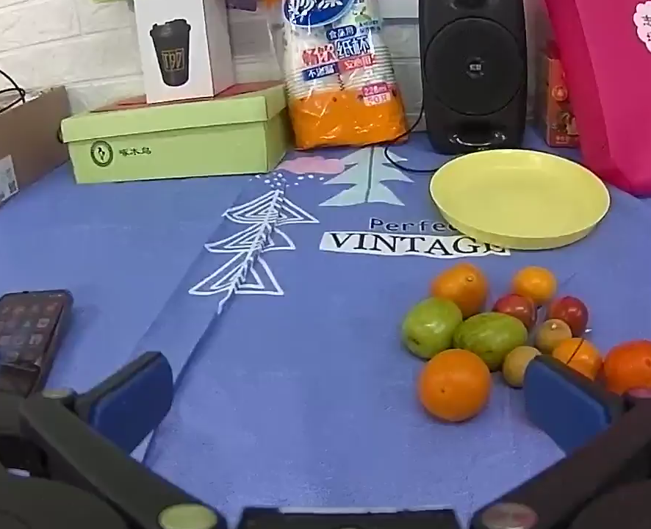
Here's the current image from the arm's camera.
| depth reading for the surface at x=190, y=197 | 61.6 cm |
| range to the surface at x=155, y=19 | 61.9 cm |
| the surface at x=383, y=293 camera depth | 43.8 cm |
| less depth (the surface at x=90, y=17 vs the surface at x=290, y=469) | the surface at x=290, y=469 |
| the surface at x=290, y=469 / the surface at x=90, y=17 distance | 73.6 cm |
